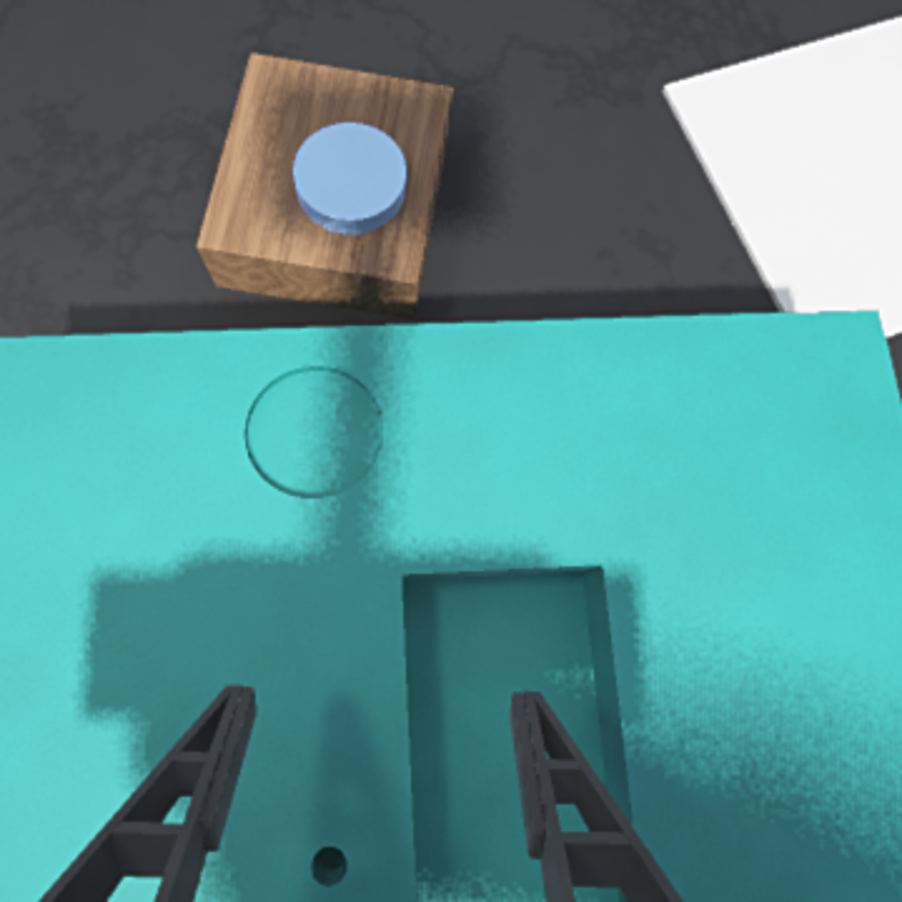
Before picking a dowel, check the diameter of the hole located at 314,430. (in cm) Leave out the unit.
3

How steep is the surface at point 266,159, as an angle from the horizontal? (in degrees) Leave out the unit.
0

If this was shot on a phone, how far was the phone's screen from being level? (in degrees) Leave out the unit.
15

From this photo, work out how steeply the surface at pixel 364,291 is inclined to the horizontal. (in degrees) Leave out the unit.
90

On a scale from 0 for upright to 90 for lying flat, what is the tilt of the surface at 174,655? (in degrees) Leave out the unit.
90

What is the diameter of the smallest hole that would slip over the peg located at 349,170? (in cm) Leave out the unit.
3

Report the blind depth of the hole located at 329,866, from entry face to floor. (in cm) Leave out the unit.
1

